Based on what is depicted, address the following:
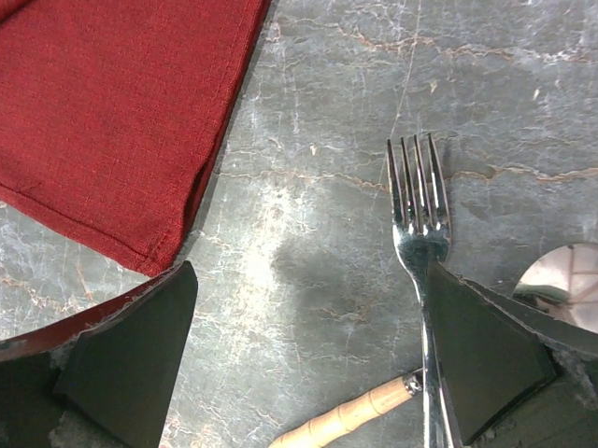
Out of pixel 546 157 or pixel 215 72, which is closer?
pixel 546 157

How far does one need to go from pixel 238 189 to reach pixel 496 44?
0.418 ft

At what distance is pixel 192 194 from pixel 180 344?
8.7 cm

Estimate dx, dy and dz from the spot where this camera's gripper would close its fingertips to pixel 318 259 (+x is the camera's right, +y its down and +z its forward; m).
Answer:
(0.005, -0.001, 0.033)

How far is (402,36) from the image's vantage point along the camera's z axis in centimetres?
17.1

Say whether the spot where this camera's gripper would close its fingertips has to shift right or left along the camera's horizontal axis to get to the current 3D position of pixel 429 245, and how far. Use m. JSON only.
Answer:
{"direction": "right", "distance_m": 0.050}

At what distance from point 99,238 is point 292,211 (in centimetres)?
10.3

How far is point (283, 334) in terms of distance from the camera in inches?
7.41

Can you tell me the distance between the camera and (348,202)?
0.179 meters

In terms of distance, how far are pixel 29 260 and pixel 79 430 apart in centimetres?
19.7

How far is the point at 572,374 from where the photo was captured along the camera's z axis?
0.063 m

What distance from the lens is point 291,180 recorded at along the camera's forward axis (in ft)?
0.612

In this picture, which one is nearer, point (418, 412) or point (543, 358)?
point (543, 358)

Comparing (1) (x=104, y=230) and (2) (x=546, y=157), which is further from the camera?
(1) (x=104, y=230)

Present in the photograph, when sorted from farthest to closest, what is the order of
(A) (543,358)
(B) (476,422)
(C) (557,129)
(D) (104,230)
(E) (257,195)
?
(D) (104,230), (E) (257,195), (C) (557,129), (B) (476,422), (A) (543,358)

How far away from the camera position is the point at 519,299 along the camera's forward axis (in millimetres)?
154

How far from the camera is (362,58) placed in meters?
0.176

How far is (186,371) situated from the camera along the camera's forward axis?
20.5 cm

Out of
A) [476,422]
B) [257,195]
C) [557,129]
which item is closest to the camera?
[476,422]

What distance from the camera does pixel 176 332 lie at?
0.129 metres

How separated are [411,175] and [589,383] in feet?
0.385

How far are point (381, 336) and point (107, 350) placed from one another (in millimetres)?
118

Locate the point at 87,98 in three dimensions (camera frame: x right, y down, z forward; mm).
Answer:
(-114, -68, 221)

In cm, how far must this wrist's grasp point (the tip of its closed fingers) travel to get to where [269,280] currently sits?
4.5

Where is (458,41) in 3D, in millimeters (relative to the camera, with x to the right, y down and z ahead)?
(66, -75, 164)

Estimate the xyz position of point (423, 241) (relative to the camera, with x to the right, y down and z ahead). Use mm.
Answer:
(52, 7, 166)

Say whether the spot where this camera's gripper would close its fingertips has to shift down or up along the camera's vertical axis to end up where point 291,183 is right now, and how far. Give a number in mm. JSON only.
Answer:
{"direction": "up", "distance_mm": 36}
